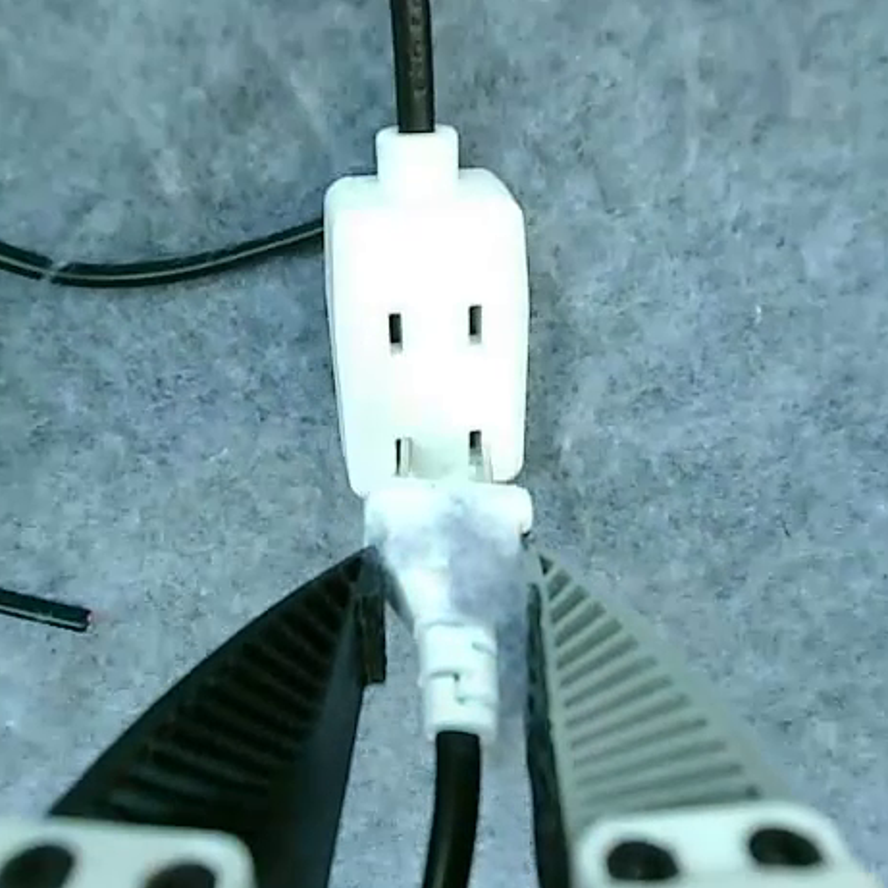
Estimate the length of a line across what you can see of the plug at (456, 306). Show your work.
Physical span ≈ 3.2 cm
Endpoints: (327, 315), (529, 302)
Span in pixels = sqrt((529 - 327)^2 + (315 - 302)^2) = 202 px
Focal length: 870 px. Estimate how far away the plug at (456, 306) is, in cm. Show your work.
Distance from the camera = focal length * physical span / span in pixels = 870 * 3.2 / 202 = 13.8 cm
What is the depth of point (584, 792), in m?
0.086
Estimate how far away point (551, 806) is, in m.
0.087
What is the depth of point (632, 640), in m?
0.110
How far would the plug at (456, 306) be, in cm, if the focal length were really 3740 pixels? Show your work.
Distance from the camera = focal length * physical span / span in pixels = 3740 * 3.2 / 202 = 59.2 cm
